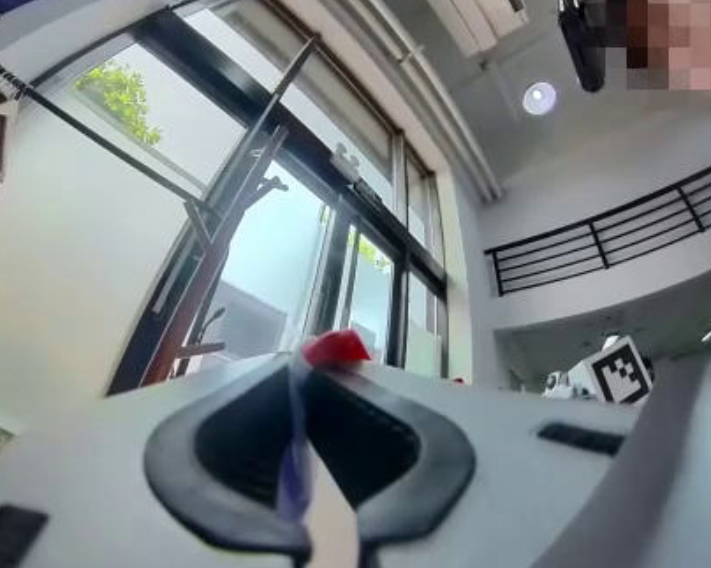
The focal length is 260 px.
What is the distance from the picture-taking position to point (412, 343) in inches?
97.83

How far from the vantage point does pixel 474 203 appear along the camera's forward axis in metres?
4.771

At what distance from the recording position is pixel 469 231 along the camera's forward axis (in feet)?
12.569

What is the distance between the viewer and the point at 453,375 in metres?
2.775

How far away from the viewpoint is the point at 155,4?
26.32 inches

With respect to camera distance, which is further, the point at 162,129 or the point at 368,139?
the point at 368,139

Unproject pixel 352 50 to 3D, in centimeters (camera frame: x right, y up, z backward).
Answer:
(10.2, 274.2, -243.4)

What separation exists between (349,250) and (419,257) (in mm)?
1120

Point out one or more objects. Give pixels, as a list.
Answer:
- mezzanine railing (618, 241)

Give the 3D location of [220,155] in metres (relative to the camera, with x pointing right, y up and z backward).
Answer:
(-0.714, 0.683, -1.191)

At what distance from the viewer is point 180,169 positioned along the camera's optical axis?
998mm

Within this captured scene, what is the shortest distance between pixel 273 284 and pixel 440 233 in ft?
9.388

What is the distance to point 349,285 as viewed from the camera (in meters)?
1.711

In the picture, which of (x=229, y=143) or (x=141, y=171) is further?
(x=229, y=143)

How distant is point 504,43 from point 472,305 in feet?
12.838

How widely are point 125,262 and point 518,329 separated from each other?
14.567 ft

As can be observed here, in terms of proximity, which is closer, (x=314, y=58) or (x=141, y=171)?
(x=141, y=171)

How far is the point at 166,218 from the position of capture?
3.045ft
